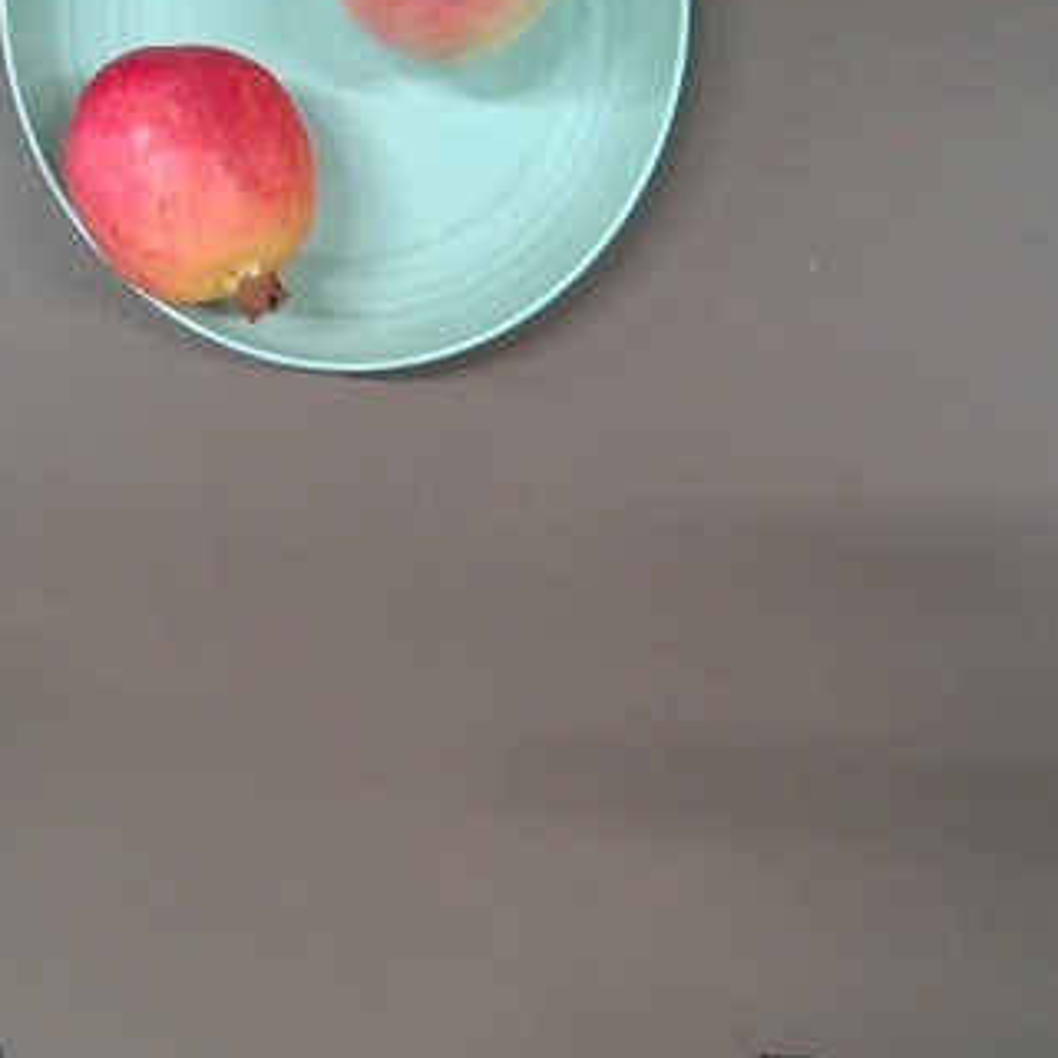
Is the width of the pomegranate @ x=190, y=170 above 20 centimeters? no
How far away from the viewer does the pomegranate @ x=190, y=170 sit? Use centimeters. 38.3 centimeters
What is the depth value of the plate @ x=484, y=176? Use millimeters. 448 millimeters
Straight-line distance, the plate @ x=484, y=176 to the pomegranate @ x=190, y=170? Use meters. 0.112 meters
